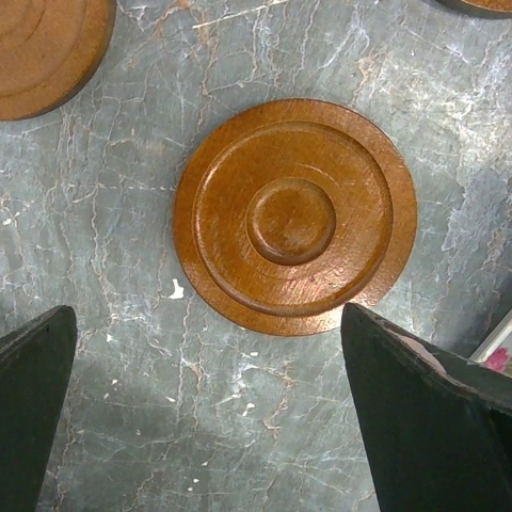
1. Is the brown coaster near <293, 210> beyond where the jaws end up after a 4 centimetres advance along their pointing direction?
yes
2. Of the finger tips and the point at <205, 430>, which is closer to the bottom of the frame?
the point at <205, 430>
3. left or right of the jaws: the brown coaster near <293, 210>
right
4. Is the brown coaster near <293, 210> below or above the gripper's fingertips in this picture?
above
